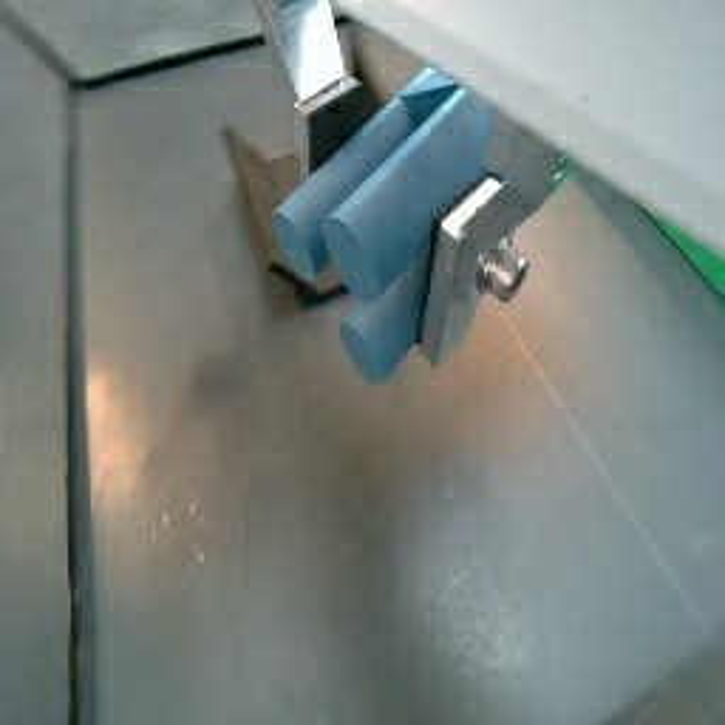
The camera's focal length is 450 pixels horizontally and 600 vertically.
[INFO] real distance point column 168, row 451 to point column 692, row 196: 233 millimetres.
[INFO] point column 604, row 508 depth (from camera): 213 millimetres.
[INFO] lens-to-point column 168, row 451 distance: 234 millimetres.
[INFO] distant one of point column 49, row 525, point column 692, row 196: Point column 49, row 525.
